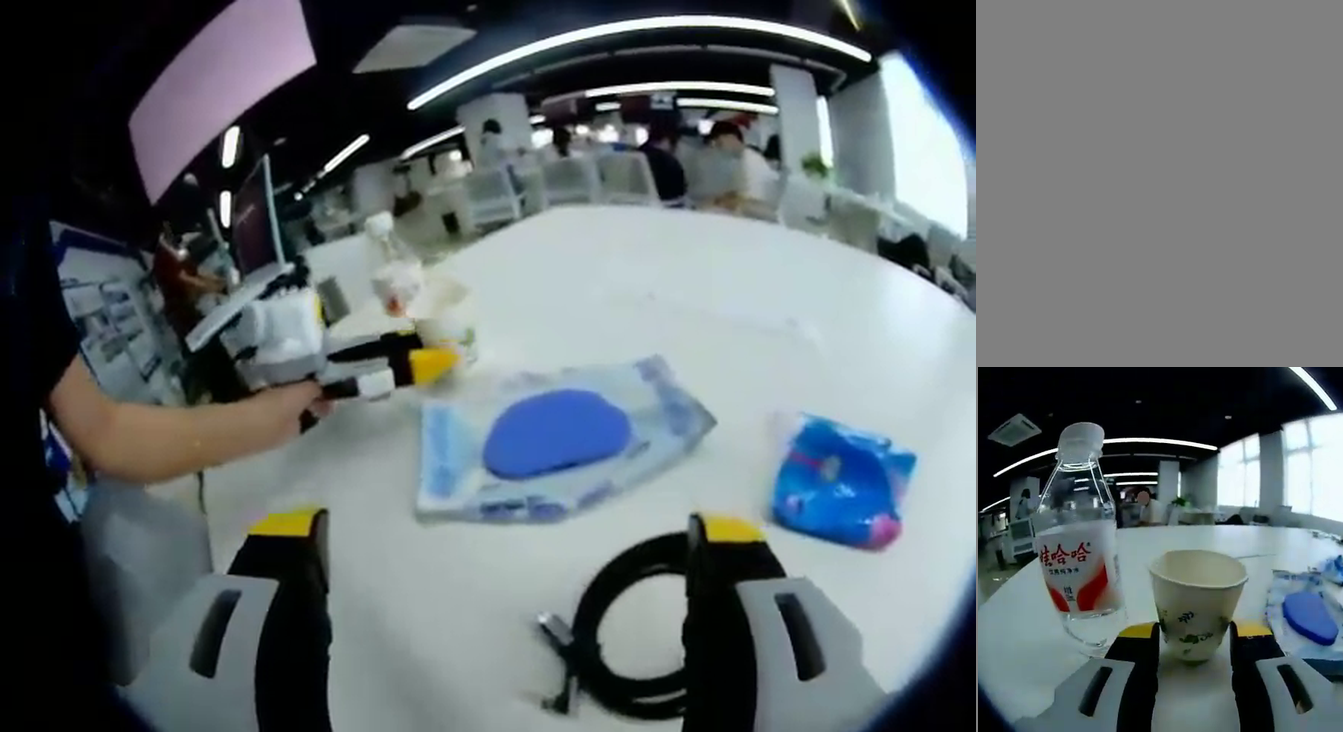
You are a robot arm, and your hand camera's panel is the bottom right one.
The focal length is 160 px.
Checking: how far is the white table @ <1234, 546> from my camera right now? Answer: 46.8 centimeters.
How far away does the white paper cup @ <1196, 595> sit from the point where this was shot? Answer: 8.2 centimeters.
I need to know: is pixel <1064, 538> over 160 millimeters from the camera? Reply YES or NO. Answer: NO.
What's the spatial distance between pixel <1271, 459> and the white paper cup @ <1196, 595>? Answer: 342.4 centimeters.
